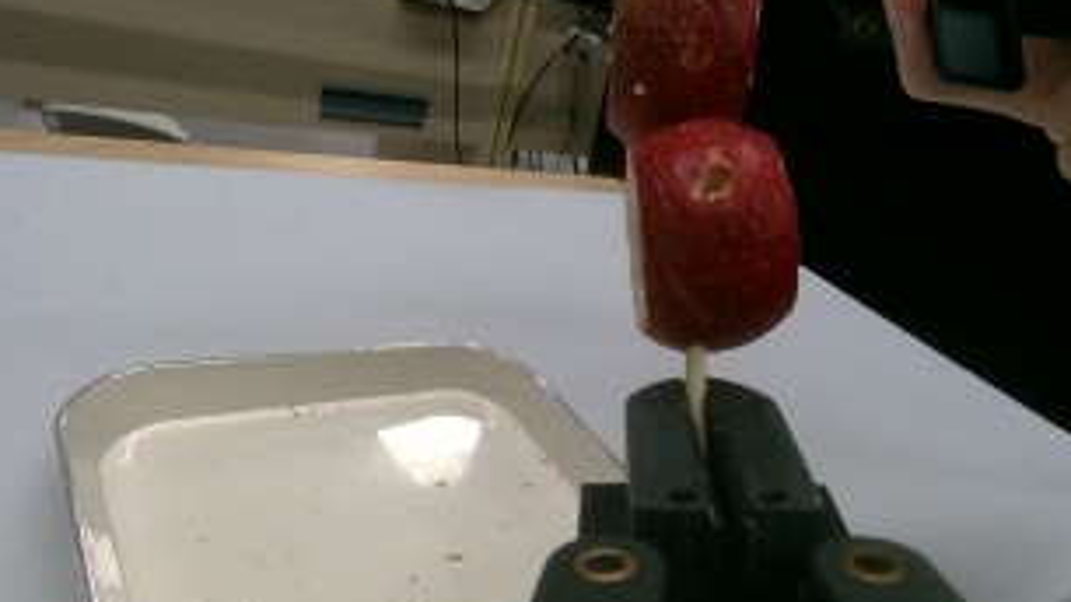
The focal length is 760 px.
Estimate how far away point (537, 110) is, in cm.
156.7
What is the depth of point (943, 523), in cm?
32.1
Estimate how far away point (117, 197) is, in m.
0.356
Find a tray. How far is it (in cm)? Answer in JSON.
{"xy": [323, 498], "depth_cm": 22.7}
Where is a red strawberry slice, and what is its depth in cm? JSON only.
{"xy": [712, 204], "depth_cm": 8.7}
